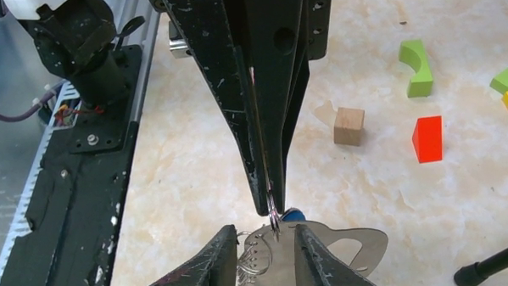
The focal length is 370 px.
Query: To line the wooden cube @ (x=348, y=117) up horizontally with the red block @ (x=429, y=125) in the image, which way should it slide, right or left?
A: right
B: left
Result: A
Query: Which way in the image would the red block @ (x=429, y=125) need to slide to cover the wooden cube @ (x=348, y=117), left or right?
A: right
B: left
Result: B
